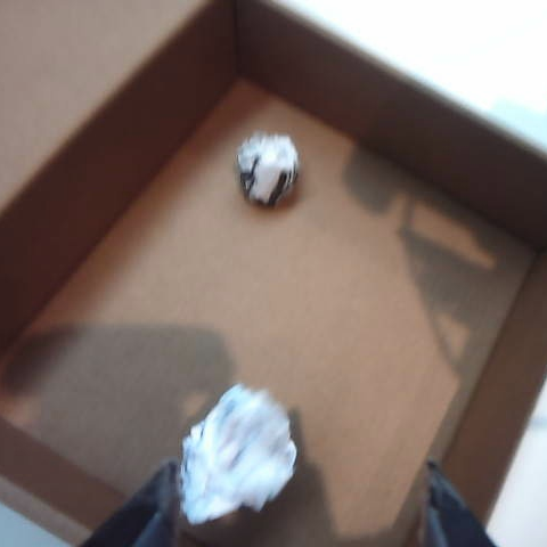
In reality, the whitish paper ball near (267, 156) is 2.7cm wide.
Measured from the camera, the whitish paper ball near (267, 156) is 23.7cm away.
